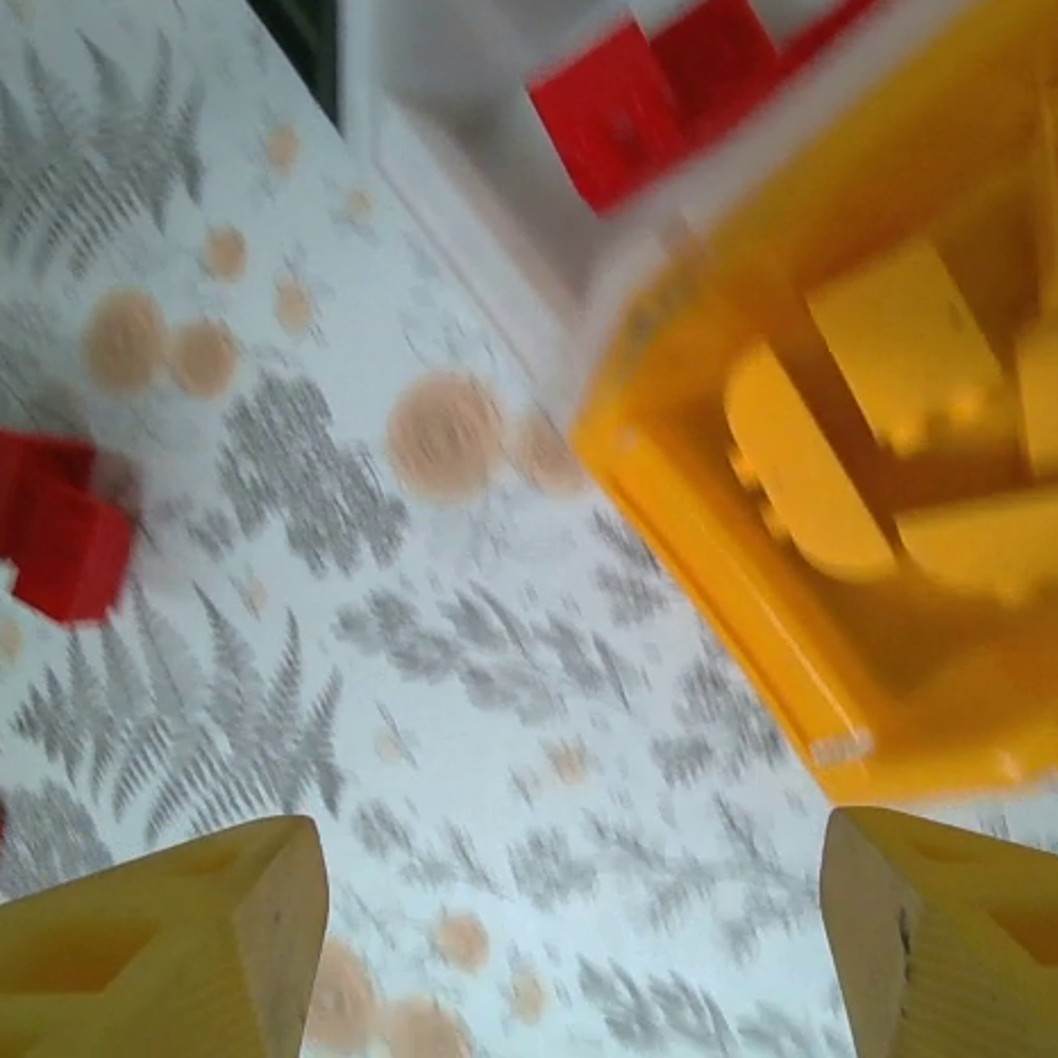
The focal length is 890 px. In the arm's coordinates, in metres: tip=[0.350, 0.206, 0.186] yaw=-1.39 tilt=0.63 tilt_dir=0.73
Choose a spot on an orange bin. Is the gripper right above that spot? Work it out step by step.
Orange bin: at (739, 539)
Where the gripper would land: (763, 697)
Offset right in the image ≈ -0.003 m
Offset up in the image ≈ 0.039 m
Image right, in the arm's axes = (cos(yaw), sin(yaw)) = (cos(-1.39), sin(-1.39)) = (0.180, -0.984)
Image up, in the arm's axes = (-sin(yaw), cos(yaw)) = (0.984, 0.180)
Move = offset right * image right + offset up * image up = -0.003 * (0.180, -0.984) + 0.039 * (0.984, 0.180) = (0.038, 0.010) m
Target = tip + move = (0.350, 0.206) + (0.038, 0.010) = (0.388, 0.216) m
Distance to move = sqrt(0.038^2 + 0.010^2) = 0.039 m
Lined up (within 0.02 m)? 0.039 >= 0.02, so no
